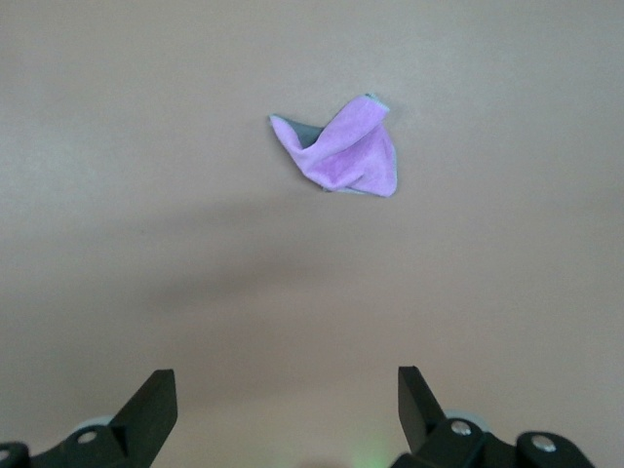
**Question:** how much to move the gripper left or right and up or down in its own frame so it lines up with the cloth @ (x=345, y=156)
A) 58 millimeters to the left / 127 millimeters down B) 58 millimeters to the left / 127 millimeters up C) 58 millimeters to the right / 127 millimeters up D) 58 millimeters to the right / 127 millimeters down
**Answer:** C

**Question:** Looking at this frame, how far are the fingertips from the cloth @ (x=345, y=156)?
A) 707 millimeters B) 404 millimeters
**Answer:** B

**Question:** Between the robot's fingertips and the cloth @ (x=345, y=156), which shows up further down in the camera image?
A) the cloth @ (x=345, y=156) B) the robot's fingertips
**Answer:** B

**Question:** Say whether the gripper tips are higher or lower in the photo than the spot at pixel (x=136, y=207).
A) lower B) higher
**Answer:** A

